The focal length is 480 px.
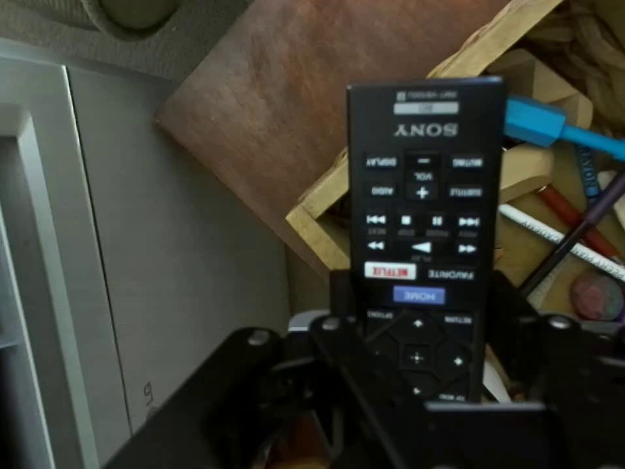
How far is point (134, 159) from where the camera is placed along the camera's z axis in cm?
33.5

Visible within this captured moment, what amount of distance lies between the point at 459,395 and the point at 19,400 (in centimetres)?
21.6

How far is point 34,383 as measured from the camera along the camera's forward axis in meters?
0.248

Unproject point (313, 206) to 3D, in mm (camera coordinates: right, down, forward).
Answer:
(1, -14, 231)

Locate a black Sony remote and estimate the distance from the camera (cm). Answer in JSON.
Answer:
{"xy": [426, 163], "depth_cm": 13.8}

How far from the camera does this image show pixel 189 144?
35.2 centimetres

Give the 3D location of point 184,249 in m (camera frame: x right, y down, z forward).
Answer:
(-0.109, 0.013, 0.413)

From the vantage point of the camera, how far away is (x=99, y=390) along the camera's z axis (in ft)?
0.966

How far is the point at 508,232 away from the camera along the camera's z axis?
0.334 m

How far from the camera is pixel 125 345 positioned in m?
0.322

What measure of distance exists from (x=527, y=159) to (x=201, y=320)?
30.4cm

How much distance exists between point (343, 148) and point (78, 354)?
0.696 ft

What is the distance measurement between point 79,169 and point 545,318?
25.9 centimetres

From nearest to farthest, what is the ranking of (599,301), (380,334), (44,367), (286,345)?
(286,345)
(380,334)
(44,367)
(599,301)

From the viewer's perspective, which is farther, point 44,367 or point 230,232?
point 230,232

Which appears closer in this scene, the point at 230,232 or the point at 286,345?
the point at 286,345

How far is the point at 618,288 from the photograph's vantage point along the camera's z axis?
0.320m

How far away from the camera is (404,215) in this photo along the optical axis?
14.4 cm
